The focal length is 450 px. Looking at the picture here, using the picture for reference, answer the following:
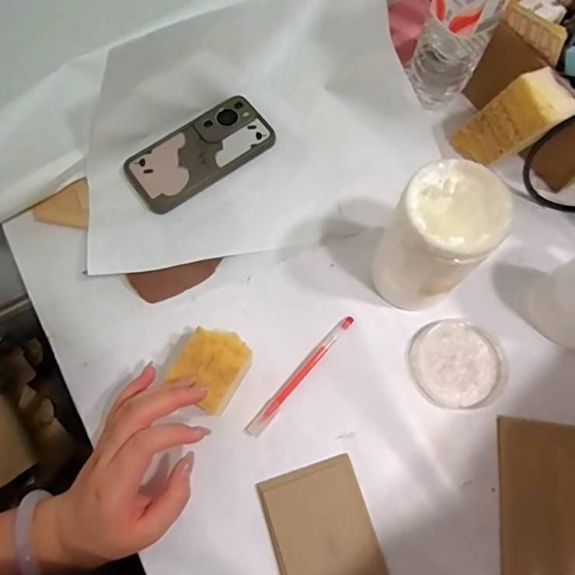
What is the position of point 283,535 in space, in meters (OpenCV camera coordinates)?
(-0.004, 0.209, 0.377)

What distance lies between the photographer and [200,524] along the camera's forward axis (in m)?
0.383

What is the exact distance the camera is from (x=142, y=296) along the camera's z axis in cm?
45.2

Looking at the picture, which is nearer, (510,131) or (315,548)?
(315,548)

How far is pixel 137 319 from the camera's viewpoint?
0.447 m

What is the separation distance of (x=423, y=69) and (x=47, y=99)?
0.401 meters

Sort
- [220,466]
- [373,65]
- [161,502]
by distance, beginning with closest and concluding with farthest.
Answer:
[161,502] → [220,466] → [373,65]

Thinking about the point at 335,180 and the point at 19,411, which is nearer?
the point at 335,180

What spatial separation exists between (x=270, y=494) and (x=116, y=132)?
37.9 cm

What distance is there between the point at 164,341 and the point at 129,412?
102mm

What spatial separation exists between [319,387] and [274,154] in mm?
263

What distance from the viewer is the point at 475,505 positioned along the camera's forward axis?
39.2 cm

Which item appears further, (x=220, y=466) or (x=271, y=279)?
(x=271, y=279)

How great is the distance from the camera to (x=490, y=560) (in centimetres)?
37.8

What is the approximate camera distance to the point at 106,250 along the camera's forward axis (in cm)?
44.7

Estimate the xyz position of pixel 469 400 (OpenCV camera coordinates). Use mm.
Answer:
(171, 106, 420)

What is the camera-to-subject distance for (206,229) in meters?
0.474

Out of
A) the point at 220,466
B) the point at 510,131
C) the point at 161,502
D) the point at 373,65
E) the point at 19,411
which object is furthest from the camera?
the point at 19,411

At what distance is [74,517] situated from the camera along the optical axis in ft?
1.119

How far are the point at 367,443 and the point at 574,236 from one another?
313 millimetres

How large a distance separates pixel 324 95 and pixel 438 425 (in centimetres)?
37.8

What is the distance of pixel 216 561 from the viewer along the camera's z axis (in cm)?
37.7

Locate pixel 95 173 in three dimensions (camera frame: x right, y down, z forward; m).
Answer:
(-0.206, -0.123, 0.482)
